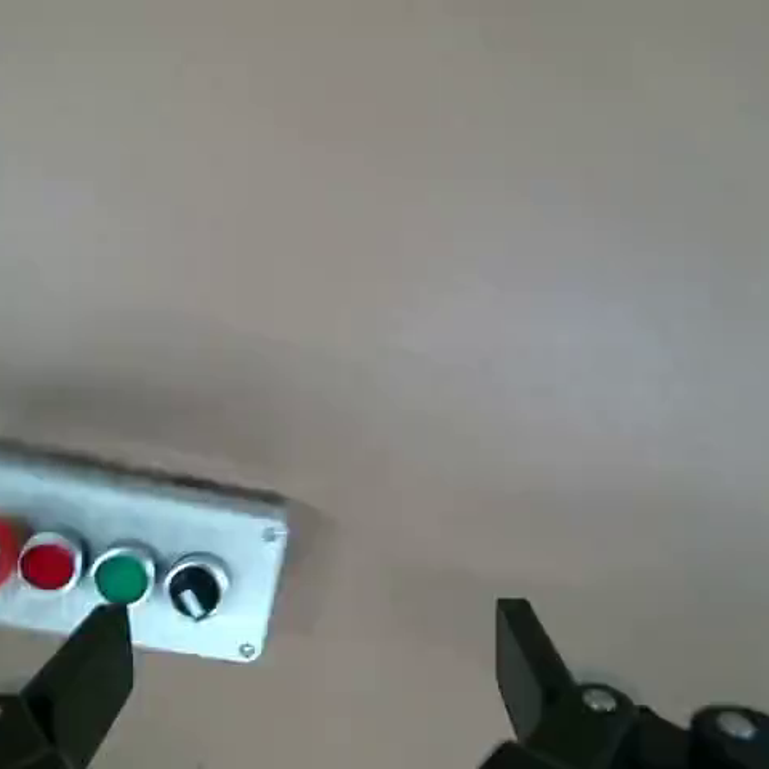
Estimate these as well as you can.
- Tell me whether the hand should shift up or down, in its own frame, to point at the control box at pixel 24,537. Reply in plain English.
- The gripper should go down.
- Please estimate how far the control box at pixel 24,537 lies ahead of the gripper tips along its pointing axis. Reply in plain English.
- I'd say 12.4 centimeters.
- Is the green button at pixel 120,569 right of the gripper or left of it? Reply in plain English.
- Left, that's it.
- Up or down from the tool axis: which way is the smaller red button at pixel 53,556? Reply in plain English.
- Go down.
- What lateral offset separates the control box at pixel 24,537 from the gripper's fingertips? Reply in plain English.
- Approximately 14.2 centimeters left.
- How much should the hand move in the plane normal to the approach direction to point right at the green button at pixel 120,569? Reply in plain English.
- Shift 9.6 centimeters left and 4.2 centimeters down.
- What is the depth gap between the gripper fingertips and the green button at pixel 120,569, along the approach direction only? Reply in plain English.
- I'd say 11.8 centimeters.
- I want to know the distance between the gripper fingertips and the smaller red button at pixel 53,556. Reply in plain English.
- Around 17.5 centimeters, I'd say.
